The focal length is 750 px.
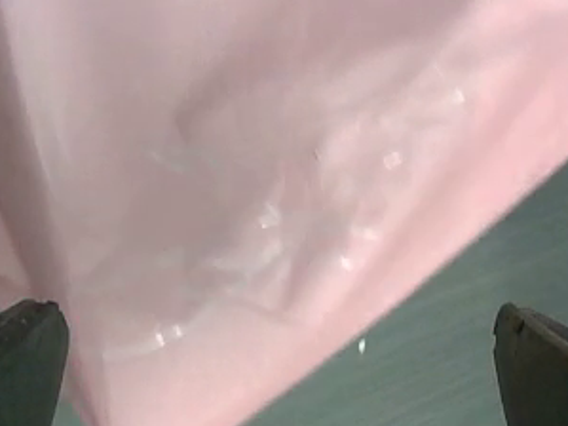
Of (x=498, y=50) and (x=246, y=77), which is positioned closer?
(x=246, y=77)

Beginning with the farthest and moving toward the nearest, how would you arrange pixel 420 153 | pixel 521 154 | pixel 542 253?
pixel 542 253 > pixel 521 154 > pixel 420 153

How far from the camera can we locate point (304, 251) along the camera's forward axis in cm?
19.1

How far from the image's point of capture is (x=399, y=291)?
8.41 inches

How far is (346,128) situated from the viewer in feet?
0.609

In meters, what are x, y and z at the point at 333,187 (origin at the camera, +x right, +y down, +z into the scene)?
(0.012, -0.006, 0.188)

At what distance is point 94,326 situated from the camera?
0.176m

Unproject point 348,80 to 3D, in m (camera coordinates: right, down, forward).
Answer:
(0.016, -0.032, 0.183)

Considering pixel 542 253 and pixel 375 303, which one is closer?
pixel 375 303

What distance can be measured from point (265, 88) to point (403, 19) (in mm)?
41

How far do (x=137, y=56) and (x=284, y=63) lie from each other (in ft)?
0.116

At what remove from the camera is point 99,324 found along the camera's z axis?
176 mm

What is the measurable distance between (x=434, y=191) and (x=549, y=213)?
162mm

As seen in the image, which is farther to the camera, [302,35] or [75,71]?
[302,35]

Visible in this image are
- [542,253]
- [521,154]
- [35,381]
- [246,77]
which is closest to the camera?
[35,381]

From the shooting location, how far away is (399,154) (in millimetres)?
193

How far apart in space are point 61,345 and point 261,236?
0.057 m

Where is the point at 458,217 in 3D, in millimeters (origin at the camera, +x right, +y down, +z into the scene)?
(50, 1, 215)

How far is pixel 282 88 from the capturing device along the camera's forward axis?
0.177 metres

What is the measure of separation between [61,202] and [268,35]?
6.0 centimetres

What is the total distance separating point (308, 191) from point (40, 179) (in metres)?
0.064

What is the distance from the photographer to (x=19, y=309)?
0.445ft

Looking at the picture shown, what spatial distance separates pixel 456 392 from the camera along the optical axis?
0.339 m
